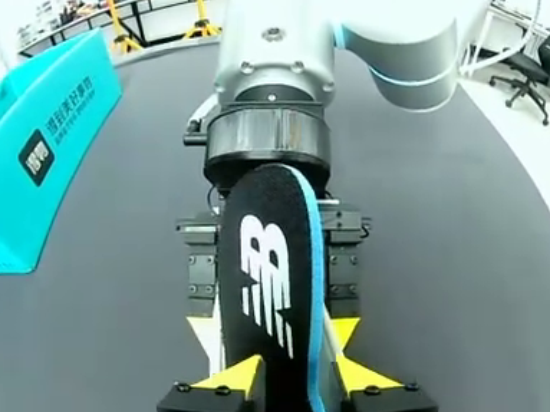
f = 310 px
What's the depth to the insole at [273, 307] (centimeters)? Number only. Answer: 10.8
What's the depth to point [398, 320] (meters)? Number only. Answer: 0.234
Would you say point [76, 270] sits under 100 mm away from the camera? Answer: no
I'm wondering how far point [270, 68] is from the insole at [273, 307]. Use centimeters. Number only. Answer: 15.9
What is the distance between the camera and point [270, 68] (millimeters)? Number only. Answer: 195
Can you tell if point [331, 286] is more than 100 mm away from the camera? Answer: yes
